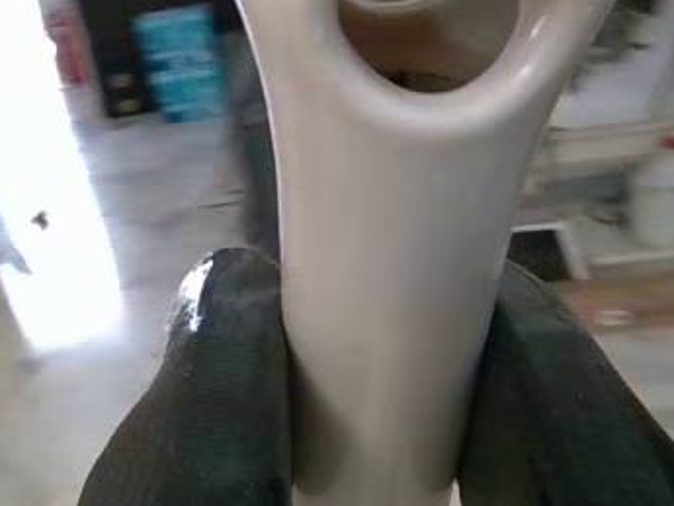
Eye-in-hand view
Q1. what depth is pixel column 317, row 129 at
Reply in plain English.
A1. Depth: 6.3 centimeters.

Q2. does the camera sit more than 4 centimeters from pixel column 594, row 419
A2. Yes

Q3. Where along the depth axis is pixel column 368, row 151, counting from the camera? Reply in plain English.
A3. The depth is 6.2 centimeters.

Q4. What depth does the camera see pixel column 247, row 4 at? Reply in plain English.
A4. Looks like 6.1 centimeters.

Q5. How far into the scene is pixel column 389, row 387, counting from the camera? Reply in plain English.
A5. I'd estimate 7.6 centimeters.

